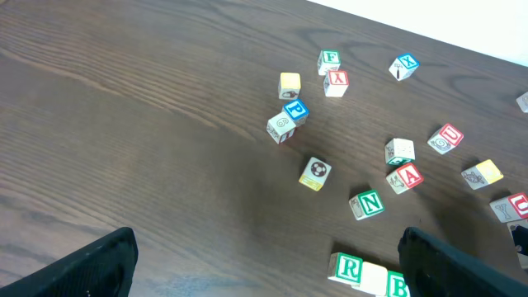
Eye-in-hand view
**Question:** From the wrist camera's view, on which side of the gripper, left or right, could another object sit without sharing the pale block at pixel column 328, row 62's side?
**Answer:** Left.

**Question:** For an observer opposite the camera and looking at it, does the plain-sided block at pixel column 398, row 148 appear to the left of the pale wooden cube at pixel column 318, row 169?
**Answer:** Yes.

**Question:** If the image is covered over from the top downward, is the pale block at pixel column 328, row 62 hidden before the pale wooden cube at pixel column 318, row 169?
**Answer:** Yes.

